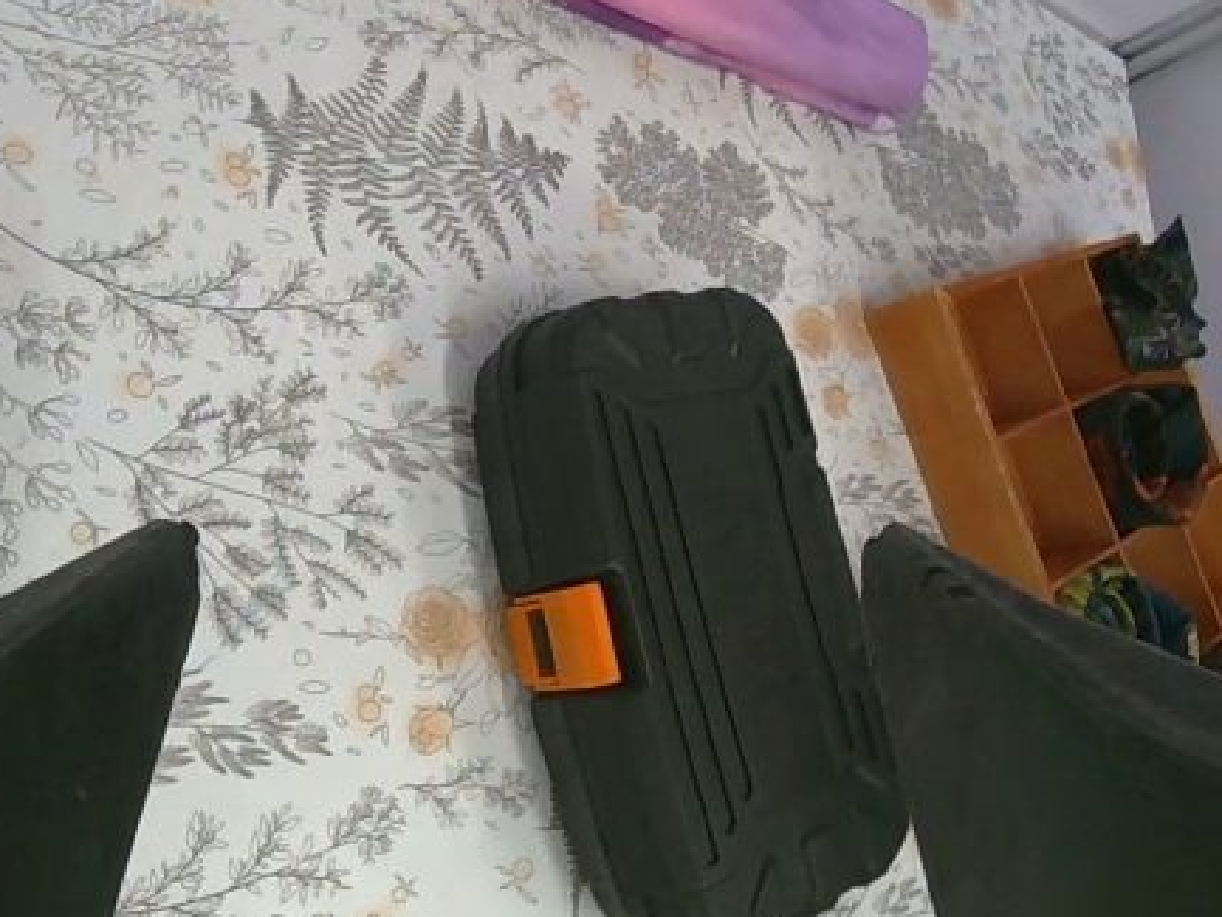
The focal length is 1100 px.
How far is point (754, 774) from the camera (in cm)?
40.4
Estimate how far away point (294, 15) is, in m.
0.450
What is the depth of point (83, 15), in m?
0.398
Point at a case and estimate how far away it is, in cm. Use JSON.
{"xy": [723, 777], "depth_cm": 39.6}
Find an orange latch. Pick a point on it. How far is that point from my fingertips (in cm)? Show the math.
Where the fingertips would meet: pixel (523, 546), depth ≈ 14.9 cm
Orange latch: pixel (560, 633), depth ≈ 39.9 cm
Ahead = object depth - fingertip depth = 39.9 - 14.9 = 25.0 cm
Right of the fingertips ≈ 0.7 cm
Down from the fingertips ≈ 6.3 cm
Total distance = √(ahead² + right² + down²) = √(25.0² + 0.7² + 6.3²) = 25.8 cm
